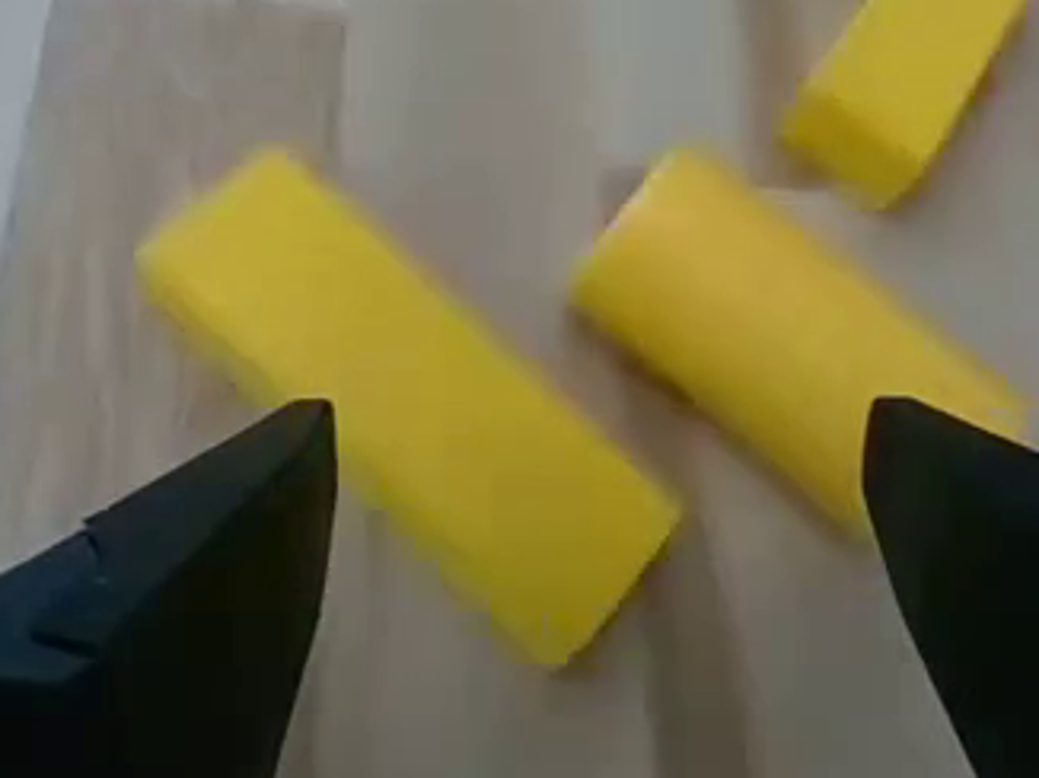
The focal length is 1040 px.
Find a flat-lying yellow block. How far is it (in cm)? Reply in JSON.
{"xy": [734, 304], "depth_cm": 13.7}
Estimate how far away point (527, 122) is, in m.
0.17
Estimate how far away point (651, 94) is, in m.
0.18
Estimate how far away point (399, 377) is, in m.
0.13
